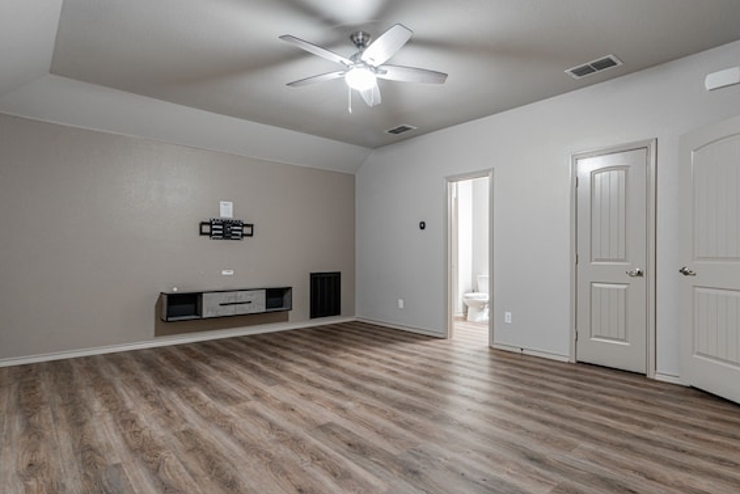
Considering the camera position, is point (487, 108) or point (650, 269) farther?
point (487, 108)

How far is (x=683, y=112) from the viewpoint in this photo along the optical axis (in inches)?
136

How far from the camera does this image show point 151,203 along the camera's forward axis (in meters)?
5.08

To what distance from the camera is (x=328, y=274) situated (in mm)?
6610

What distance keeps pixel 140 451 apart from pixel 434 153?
4.61m

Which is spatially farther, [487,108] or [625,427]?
[487,108]

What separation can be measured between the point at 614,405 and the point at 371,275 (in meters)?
4.17

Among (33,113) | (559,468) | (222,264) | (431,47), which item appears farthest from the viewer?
(222,264)

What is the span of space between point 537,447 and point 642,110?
10.3 ft

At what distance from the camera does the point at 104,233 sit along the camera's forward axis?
15.6ft

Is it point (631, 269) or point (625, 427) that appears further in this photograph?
point (631, 269)

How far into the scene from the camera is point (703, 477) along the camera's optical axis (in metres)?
1.97

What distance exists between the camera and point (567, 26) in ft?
9.69

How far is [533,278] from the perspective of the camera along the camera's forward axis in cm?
447

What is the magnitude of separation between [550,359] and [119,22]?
15.6 ft

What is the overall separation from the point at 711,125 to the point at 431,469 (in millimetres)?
3314

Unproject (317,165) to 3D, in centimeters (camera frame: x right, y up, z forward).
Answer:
(-81, 127, 652)

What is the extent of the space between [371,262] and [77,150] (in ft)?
13.1

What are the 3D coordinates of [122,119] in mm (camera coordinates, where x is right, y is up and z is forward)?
(-2704, 1388, 4662)

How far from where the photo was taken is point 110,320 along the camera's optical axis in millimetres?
4782

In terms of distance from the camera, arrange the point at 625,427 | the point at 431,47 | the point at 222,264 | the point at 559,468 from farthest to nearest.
the point at 222,264 → the point at 431,47 → the point at 625,427 → the point at 559,468

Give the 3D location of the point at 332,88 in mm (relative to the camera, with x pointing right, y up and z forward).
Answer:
(-374, 1582, 4185)

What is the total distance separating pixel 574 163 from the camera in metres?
4.17
